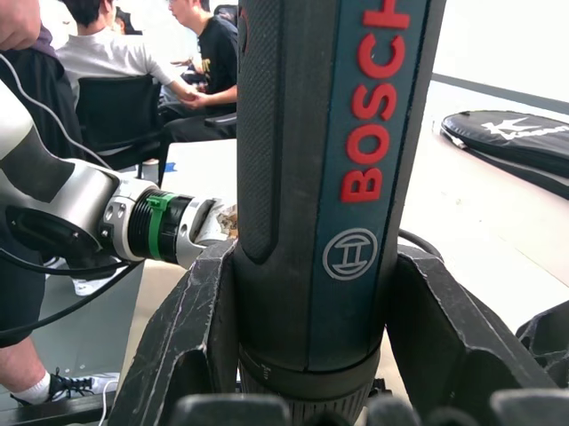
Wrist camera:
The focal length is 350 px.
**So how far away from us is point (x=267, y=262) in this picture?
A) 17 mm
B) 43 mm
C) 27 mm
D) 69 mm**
D

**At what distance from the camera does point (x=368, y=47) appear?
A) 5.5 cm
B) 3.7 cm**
A

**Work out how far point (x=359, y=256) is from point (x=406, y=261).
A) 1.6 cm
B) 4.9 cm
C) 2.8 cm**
A

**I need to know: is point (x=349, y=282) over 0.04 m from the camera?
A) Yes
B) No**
A

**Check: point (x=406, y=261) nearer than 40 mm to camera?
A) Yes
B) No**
B

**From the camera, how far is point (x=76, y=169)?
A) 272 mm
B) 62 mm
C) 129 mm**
A

